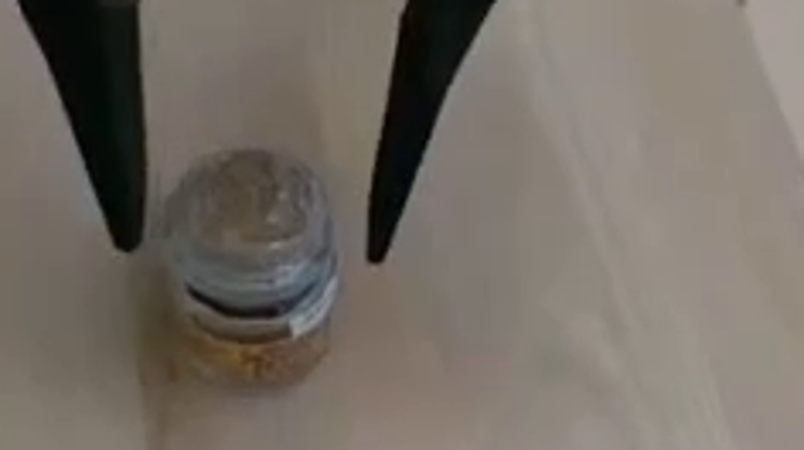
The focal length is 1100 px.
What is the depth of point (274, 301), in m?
0.24
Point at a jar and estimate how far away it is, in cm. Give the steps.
Location: (253, 260)
Edges: (168, 269), (338, 269)
Span in the image = 338 − 168 = 170 px
Real span ≈ 3.8 cm
Depth = focal length × real span ÷ span in the image = 1100 × 3.8 ÷ 170 = 24.6 cm
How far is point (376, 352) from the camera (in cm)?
28.7
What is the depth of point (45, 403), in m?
0.28
